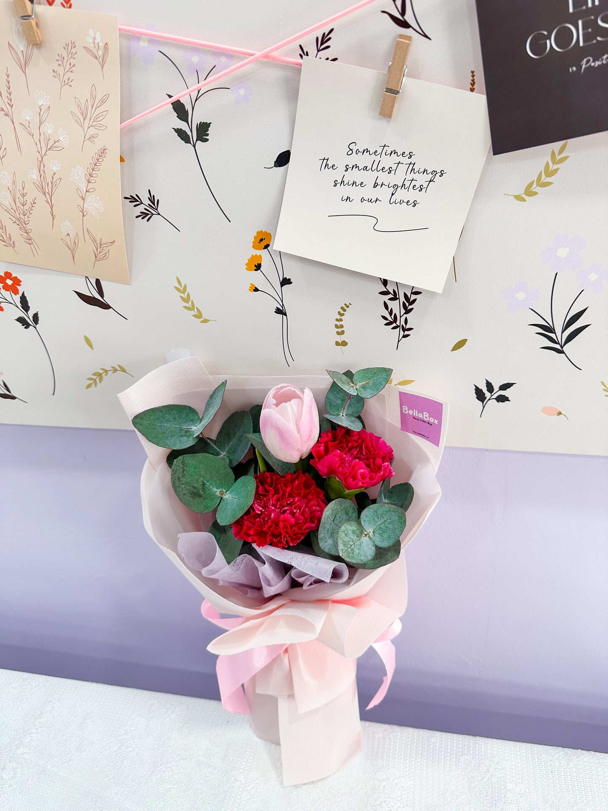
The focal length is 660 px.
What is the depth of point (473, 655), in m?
0.64
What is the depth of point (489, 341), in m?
0.50
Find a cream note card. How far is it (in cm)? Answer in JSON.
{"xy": [380, 174], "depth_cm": 44.7}
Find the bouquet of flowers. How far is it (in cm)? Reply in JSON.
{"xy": [285, 536], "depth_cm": 44.9}
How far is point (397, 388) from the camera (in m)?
0.51
